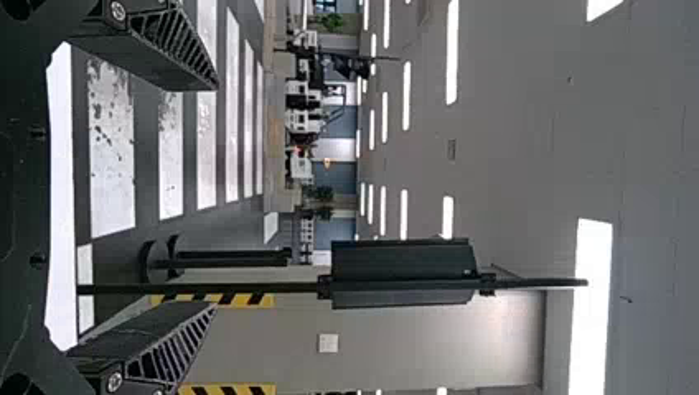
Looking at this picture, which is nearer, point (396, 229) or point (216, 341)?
point (216, 341)

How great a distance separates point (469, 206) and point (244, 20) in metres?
3.925

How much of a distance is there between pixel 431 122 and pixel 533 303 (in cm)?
313.7

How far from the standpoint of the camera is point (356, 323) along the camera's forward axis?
236.0cm

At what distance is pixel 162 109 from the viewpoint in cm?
243.7

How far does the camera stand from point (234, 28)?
14.425 feet

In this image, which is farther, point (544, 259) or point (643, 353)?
point (544, 259)

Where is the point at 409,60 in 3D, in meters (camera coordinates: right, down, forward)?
(1.037, -2.383, 6.234)

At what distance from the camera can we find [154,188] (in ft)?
7.617

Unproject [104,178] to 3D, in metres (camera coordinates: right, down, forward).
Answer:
(-1.237, -0.086, 1.782)

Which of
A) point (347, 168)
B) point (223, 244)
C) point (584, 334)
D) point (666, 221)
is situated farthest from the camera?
point (347, 168)

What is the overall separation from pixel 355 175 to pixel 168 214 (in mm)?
10087

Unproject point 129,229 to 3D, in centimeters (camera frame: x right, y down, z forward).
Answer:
(-126.1, 19.4, 202.2)

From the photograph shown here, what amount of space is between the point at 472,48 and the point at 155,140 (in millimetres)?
3126

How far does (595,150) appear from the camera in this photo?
204.5 cm

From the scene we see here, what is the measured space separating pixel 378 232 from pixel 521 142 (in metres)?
6.535

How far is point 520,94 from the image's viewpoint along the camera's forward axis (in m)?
2.828

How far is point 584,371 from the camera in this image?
210.9 centimetres

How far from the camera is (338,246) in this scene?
1718mm

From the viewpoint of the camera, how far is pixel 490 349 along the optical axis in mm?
2449

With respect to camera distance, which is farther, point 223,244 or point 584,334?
point 223,244

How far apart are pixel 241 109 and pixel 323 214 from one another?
797.1 centimetres

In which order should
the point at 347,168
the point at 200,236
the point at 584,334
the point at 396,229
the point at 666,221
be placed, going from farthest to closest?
1. the point at 347,168
2. the point at 396,229
3. the point at 200,236
4. the point at 584,334
5. the point at 666,221
